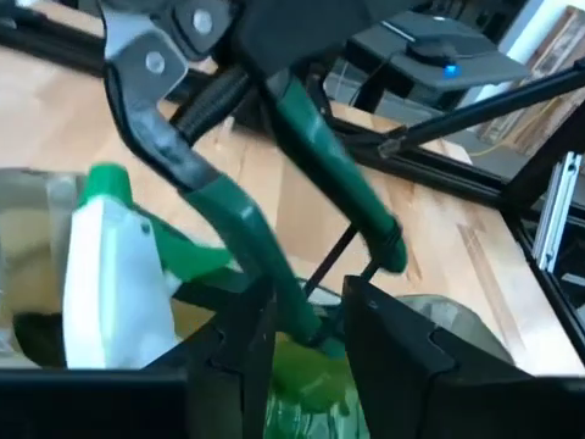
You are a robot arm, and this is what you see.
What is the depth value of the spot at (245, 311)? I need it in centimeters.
7.9 centimeters or so.
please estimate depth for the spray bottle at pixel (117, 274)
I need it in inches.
The camera is 4.5 inches from the spray bottle at pixel (117, 274).
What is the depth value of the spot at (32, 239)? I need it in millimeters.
The depth is 132 millimeters.
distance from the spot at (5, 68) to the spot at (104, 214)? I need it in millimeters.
~431 millimeters
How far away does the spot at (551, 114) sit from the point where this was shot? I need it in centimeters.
I'd say 319.2 centimeters.
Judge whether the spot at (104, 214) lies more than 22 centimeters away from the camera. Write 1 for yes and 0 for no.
0
